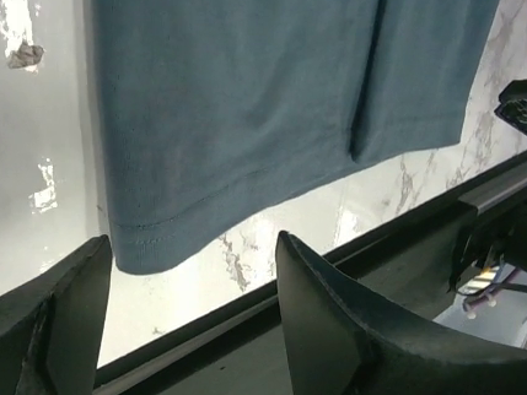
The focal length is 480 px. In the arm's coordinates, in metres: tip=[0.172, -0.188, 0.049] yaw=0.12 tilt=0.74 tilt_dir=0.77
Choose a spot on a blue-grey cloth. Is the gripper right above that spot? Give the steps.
Blue-grey cloth: pixel (291, 34)
Going straight down, the gripper lands at: (128, 197)
Gap right in the picture ~ 0.082 m
Gap up in the picture ~ 0.051 m
Picture right, in the arm's axes = (cos(yaw), sin(yaw)) = (cos(0.12), sin(0.12)) = (0.993, 0.120)
Picture up, in the arm's axes = (-sin(yaw), cos(yaw)) = (-0.120, 0.993)
Move = gap right * picture right + gap up * picture up = 0.082 * (0.993, 0.120) + 0.051 * (-0.120, 0.993) = (0.075, 0.060) m
Target = tip + move = (0.172, -0.188) + (0.075, 0.060) = (0.247, -0.128) m
Length of the move = sqrt(0.075**2 + 0.060**2) = 0.096 m
Lined up (within 0.02 m)? 0.096 >= 0.02, so no
